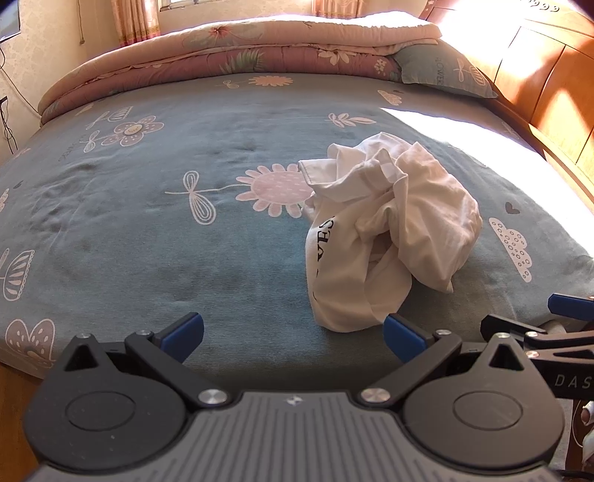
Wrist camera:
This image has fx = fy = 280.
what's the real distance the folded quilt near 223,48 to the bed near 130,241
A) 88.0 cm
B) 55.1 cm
A
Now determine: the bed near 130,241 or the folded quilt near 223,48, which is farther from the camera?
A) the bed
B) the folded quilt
B
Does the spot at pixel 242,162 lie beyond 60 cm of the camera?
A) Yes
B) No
B
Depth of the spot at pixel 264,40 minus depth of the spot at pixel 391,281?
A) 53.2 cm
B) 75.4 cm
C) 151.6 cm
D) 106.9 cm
A
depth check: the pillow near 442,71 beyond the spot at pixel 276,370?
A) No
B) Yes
B
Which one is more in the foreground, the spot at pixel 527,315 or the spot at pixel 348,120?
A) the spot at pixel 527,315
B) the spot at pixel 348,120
A
